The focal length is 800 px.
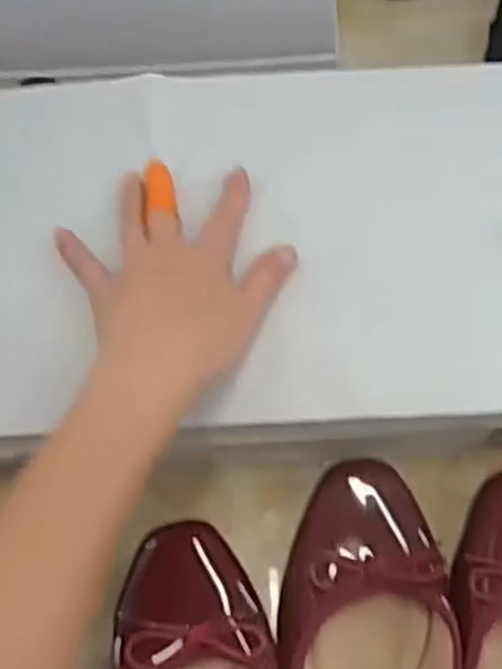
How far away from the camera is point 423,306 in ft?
1.62

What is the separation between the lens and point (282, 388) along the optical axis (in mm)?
453

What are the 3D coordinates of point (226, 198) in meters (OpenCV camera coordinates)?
(-0.015, -0.085, 0.491)

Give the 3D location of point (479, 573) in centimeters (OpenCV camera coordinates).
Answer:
(11.9, 12.3, 42.5)

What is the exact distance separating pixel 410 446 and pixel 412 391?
41mm

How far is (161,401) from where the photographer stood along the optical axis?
1.215 feet

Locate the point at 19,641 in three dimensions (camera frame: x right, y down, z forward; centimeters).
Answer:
(-8.5, 11.2, 31.2)

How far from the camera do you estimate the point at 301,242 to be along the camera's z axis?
0.50m

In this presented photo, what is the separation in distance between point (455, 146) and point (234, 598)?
0.31 meters

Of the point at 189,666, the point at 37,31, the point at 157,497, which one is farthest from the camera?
the point at 37,31

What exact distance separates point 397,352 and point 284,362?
0.07 meters

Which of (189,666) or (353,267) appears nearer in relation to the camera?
(189,666)

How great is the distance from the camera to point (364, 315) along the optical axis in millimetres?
488

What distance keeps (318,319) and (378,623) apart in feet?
0.56

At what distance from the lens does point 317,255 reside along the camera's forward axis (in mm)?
497

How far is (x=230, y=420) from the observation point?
1.416 feet

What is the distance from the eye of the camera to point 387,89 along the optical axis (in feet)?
1.69

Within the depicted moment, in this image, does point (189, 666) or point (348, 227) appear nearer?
point (189, 666)

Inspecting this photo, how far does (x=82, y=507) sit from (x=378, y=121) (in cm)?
31.3

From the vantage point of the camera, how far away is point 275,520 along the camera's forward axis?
485mm

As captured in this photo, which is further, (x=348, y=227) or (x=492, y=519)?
(x=348, y=227)

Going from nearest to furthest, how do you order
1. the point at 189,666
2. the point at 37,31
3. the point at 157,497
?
the point at 189,666 < the point at 157,497 < the point at 37,31

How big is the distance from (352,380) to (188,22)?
0.39m
